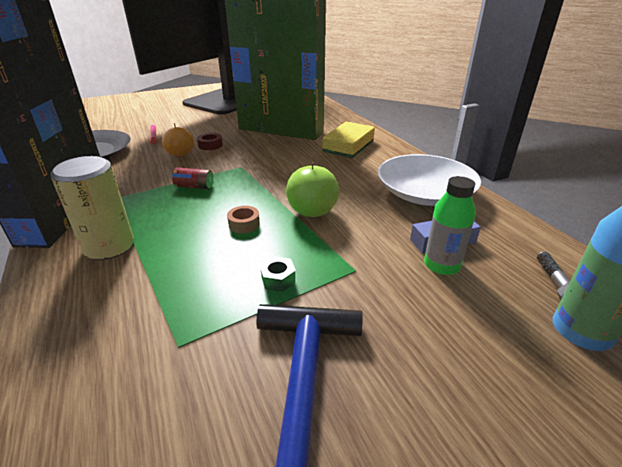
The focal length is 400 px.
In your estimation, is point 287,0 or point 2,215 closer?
point 2,215

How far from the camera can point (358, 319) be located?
0.41m

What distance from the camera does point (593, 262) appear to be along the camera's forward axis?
37.2 cm

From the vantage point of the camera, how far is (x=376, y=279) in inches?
19.52

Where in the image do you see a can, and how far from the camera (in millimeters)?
(93, 206), 479 millimeters

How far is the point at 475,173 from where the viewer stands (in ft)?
2.17

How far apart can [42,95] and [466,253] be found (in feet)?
2.00

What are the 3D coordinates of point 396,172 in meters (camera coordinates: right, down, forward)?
(0.154, -0.110, 0.710)

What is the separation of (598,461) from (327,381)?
0.738 feet

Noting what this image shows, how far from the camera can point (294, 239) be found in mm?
563

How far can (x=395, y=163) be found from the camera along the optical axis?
2.343ft

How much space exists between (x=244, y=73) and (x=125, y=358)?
25.78 inches

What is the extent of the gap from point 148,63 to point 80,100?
0.33 m

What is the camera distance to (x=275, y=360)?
0.40 meters

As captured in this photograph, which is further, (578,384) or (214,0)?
(214,0)

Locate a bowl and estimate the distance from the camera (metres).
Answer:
(422,177), 0.715 metres

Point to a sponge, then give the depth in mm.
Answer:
[348, 139], 794 mm

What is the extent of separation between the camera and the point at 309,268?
1.671 ft

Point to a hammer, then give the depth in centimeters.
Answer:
(303, 369), 35.7 centimeters

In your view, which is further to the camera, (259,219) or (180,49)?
(180,49)

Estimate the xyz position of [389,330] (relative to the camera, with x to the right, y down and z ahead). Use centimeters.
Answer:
(8.5, 10.4, 42.7)
